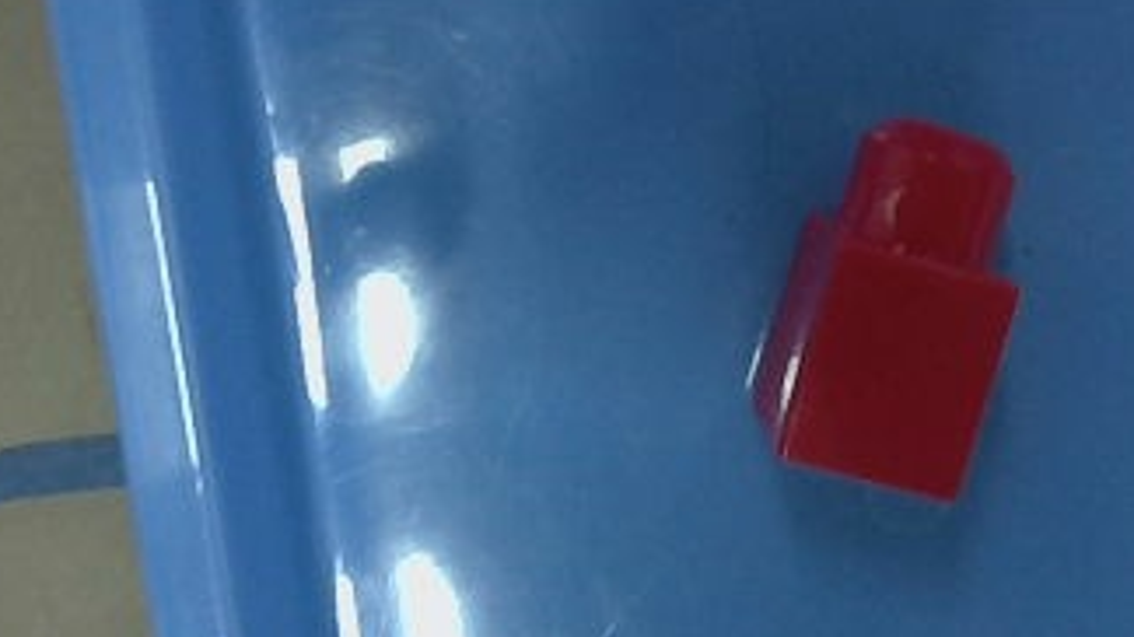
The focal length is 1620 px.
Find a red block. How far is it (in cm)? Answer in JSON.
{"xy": [880, 358], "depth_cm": 25.9}
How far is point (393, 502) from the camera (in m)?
0.291
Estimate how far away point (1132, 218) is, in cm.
28.8
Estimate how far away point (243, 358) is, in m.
0.272
